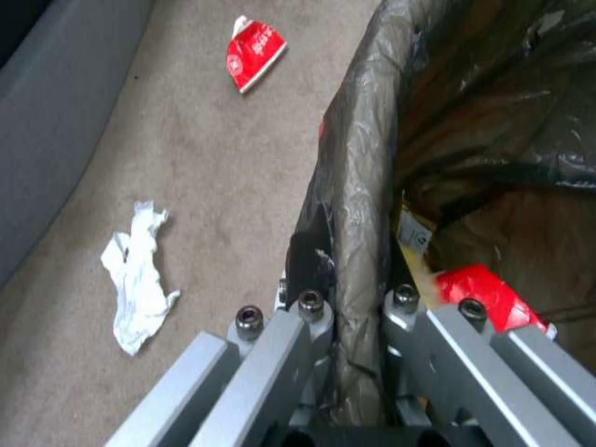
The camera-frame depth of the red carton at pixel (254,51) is 723 mm.
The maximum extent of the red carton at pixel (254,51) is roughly 154 mm.
